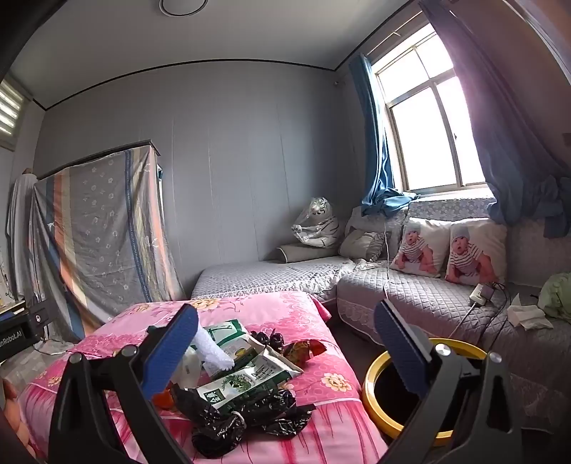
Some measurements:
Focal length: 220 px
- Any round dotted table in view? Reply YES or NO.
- NO
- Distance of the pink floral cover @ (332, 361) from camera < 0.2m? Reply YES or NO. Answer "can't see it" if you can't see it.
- NO
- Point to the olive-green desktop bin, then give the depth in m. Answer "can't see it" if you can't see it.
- can't see it
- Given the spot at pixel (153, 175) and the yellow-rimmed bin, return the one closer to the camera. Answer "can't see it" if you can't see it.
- the yellow-rimmed bin
